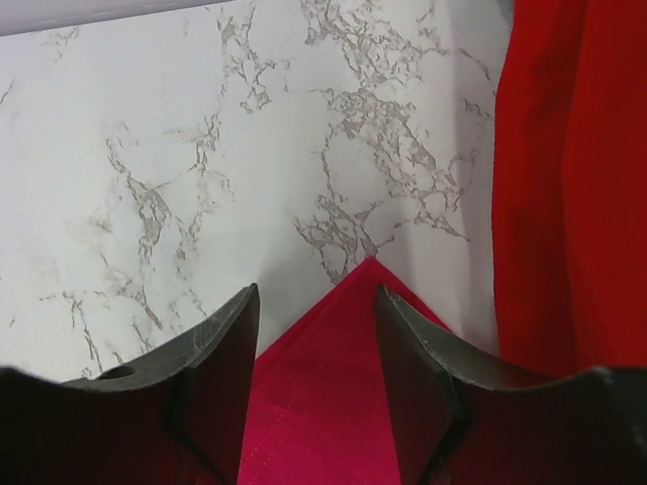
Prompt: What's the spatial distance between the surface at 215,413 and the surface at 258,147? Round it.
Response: 4 inches

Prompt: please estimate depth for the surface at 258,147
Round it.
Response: Roughly 6 inches from the viewpoint.

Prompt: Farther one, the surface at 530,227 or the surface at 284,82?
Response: The surface at 284,82 is further.

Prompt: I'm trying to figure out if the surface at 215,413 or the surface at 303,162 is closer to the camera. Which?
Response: Going with the surface at 215,413.

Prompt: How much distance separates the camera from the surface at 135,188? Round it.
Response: 6 inches from the camera.

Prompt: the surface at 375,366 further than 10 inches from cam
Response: no

